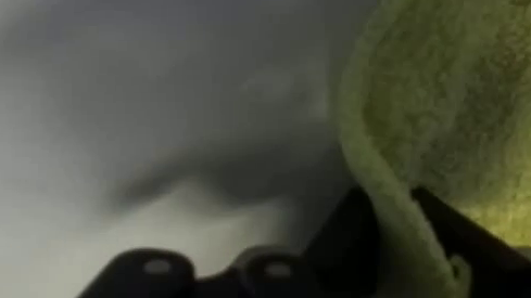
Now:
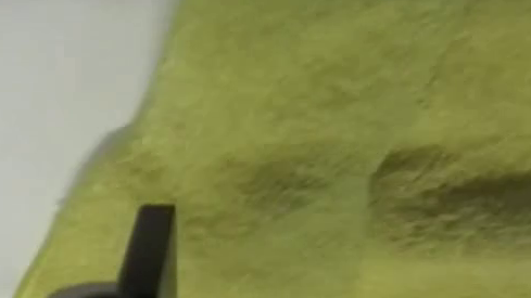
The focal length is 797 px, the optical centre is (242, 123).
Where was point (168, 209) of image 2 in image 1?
on the gripper
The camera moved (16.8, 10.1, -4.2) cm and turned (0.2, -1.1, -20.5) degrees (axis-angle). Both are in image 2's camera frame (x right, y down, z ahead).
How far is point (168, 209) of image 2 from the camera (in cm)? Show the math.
In image 1: it moves with the camera, so can't triangulate
Depth: about 15.1 cm
